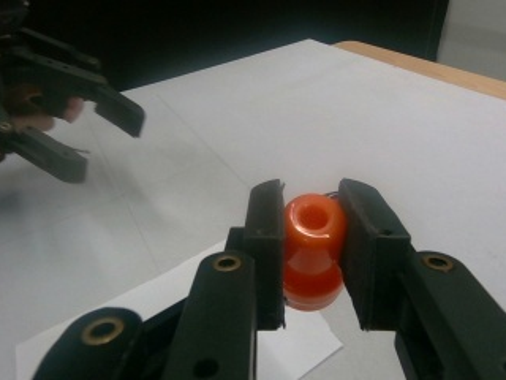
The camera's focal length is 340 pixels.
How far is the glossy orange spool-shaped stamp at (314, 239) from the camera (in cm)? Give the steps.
Actual span ~ 3.3 cm
Endpoints: (313, 309), (316, 194)
Span in the image = sqrt((316 - 313)**2 + (309 - 194)**2) = 115 px
Distance = focal length * actual span / span in the image = 340 * 3.3 / 115 = 9.8 cm
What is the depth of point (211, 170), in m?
0.32
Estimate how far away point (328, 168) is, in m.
0.30
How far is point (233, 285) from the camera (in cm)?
6.4
